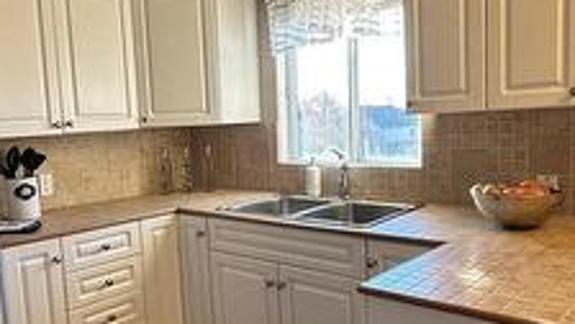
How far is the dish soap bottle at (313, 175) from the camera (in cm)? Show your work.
Opposite edges: (312, 157), (312, 197)
Real size ≈ 20.6 cm
Size in the image = 197 - 157 = 40 px
Focal length ≈ 540 px
Distance = focal length · real size / size in the image = 540 · 20.6 / 40 = 278.1 cm
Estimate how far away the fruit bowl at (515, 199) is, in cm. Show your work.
Opposite edges: (472, 201), (562, 191)
Real size ≈ 30.6 cm
Size in the image = √((562 - 472)² + (201 - 191)²) = 91 px
Distance = focal length · real size / size in the image = 540 · 30.6 / 91 = 181.6 cm
